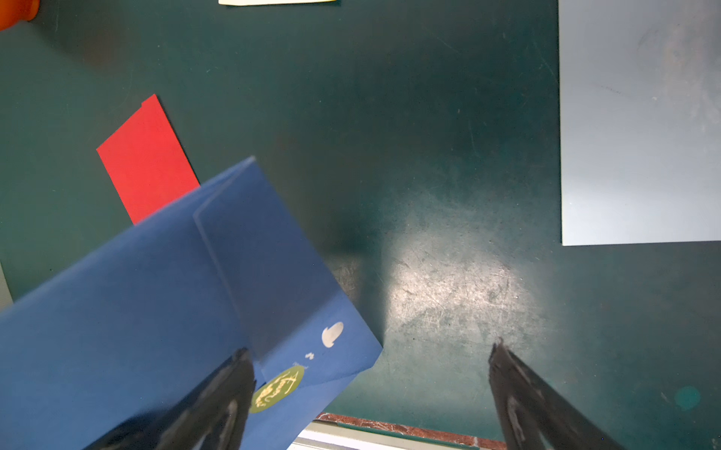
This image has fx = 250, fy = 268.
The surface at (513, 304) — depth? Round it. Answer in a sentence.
I'd say 20 centimeters.
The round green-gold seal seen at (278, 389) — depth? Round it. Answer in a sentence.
I'd say 13 centimeters.
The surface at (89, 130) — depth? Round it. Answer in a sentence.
I'd say 29 centimeters.
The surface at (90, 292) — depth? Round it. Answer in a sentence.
I'd say 6 centimeters.
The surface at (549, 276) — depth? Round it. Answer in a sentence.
I'd say 19 centimeters.
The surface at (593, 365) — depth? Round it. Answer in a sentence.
I'd say 19 centimeters.
